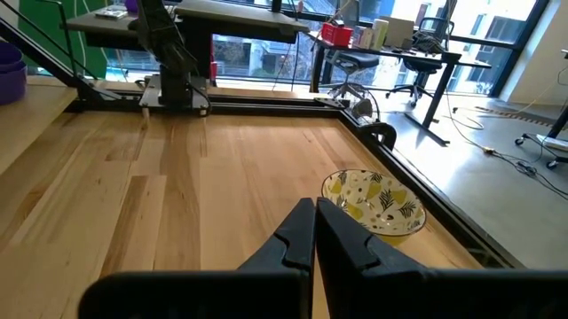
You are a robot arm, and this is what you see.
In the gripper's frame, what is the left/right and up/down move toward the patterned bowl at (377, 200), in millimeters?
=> Go 106 mm right and 126 mm down.
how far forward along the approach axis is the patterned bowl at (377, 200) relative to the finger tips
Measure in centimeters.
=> 24.3 cm or so.
